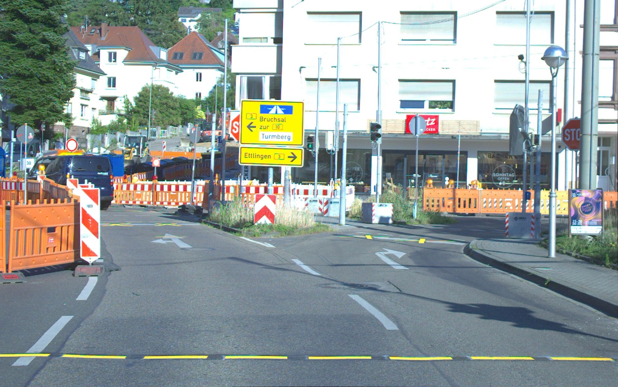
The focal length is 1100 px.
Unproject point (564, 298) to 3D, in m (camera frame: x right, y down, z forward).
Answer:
(3.30, 1.38, 14.15)

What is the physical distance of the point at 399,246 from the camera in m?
23.4

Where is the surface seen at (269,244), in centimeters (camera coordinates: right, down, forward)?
(-80, 115, 2339)

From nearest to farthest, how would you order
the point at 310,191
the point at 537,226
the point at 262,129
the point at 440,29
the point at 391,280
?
the point at 391,280, the point at 537,226, the point at 262,129, the point at 310,191, the point at 440,29

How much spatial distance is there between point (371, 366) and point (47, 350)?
111 inches

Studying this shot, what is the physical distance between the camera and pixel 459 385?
26.5 ft

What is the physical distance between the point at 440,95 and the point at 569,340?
128ft

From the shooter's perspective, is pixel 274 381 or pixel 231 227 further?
pixel 231 227

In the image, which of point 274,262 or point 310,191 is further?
point 310,191

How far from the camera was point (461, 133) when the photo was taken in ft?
154

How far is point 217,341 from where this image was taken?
390 inches

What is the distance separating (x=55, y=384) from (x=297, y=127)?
21.6 metres

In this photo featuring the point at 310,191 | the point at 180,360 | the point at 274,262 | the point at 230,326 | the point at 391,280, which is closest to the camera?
the point at 180,360

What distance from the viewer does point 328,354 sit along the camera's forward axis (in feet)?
30.8

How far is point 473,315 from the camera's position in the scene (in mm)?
11974

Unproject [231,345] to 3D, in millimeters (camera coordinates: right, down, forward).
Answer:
(-662, 1368, 9734)

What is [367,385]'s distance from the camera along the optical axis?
26.2 feet

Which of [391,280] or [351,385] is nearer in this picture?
[351,385]

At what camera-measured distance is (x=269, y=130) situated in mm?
29218

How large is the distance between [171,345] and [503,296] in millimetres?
5897

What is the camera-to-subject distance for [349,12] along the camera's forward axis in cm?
4961

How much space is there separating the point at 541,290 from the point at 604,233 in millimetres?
6922

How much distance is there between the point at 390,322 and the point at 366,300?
210 centimetres
